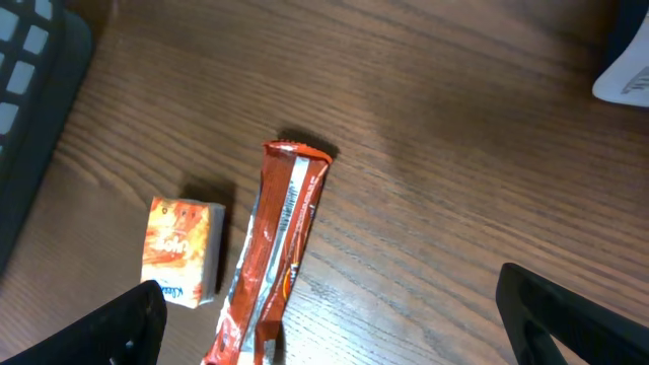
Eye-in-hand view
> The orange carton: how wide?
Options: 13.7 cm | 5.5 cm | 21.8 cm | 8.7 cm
5.5 cm
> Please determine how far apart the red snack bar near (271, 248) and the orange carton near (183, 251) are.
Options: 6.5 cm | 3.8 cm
6.5 cm
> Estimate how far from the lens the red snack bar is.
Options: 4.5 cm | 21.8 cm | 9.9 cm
21.8 cm
